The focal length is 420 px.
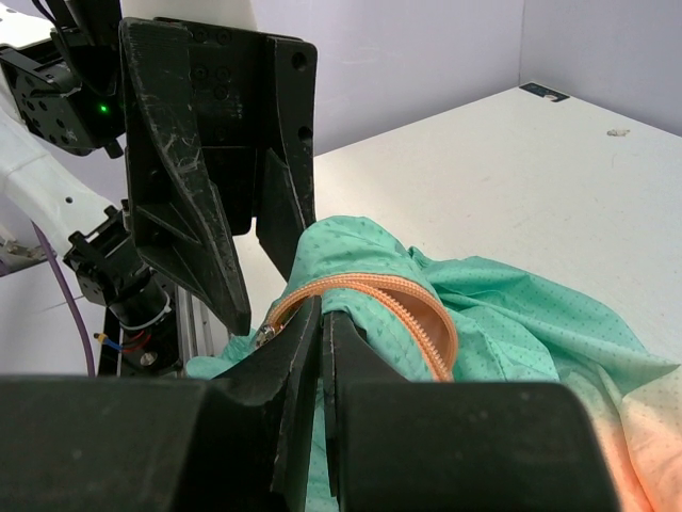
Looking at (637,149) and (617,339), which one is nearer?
(617,339)

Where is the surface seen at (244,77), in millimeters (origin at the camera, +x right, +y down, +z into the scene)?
(-44, -85, 190)

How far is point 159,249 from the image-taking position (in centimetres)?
19.6

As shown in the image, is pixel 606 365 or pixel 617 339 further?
pixel 617 339

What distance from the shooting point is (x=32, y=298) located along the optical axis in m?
0.638

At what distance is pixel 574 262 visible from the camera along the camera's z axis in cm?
47.4

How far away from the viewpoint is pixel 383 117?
83.5 centimetres

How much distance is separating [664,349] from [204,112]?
429mm

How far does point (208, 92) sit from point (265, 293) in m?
0.374

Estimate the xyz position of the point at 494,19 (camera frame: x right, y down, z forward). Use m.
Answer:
(0.295, -0.465, 0.792)

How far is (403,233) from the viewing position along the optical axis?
0.575m

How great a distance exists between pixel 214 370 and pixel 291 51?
1.124 feet

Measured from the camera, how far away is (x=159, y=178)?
18.4cm

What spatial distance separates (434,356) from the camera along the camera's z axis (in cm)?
14.3

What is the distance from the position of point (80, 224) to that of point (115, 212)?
0.121 ft

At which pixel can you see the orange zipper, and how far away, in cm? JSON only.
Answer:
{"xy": [426, 310], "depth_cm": 16.2}

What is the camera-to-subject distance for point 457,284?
1.396ft

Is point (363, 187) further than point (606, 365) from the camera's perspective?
Yes
